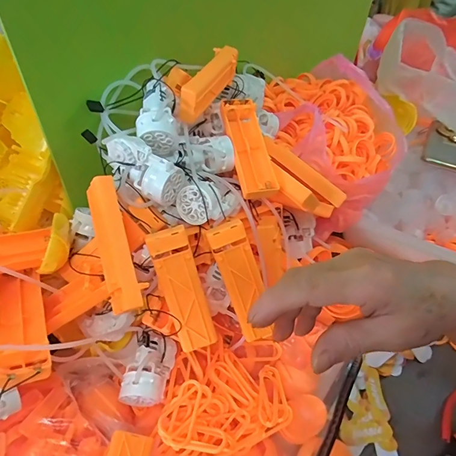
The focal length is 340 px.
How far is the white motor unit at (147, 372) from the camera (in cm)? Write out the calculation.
Opposite edges: (155, 331), (133, 406)
True size: about 7.2 cm
Apparent size = sqrt((155 - 133)^2 + (406 - 331)^2) = 78 px
Distance = focal length * true size / apparent size = 340 * 7.2 / 78 = 31.4 cm
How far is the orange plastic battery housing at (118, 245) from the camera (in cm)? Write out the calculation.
Opposite edges: (96, 176), (131, 310)
True size: about 11.0 cm
Apparent size = sqrt((131 - 96)^2 + (310 - 176)^2) = 138 px
Distance = focal length * true size / apparent size = 340 * 11.0 / 138 = 27.1 cm
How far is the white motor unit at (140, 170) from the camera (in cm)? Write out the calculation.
Opposite edges: (104, 140), (177, 195)
True size: about 7.8 cm
Apparent size = sqrt((177 - 104)^2 + (195 - 140)^2) = 91 px
Distance = focal length * true size / apparent size = 340 * 7.8 / 91 = 29.1 cm
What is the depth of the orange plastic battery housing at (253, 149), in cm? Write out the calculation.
Opposite edges: (234, 100), (262, 198)
True size: about 10.1 cm
Apparent size = sqrt((262 - 234)^2 + (198 - 100)^2) = 102 px
Distance = focal length * true size / apparent size = 340 * 10.1 / 102 = 33.7 cm
